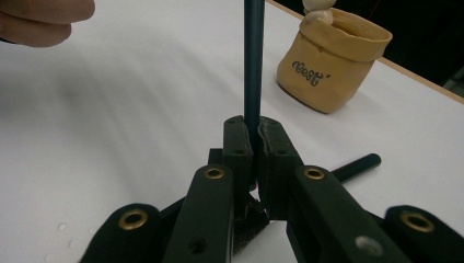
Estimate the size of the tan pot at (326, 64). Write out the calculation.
Real size: about 10.0 cm
Edge pixels: (306, 104), (354, 15)
Size in pixels = sqrt((354 - 306)^2 + (104 - 15)^2) = 101 px
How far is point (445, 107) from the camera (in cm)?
29.9
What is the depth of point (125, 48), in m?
0.256
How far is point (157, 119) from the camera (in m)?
0.188
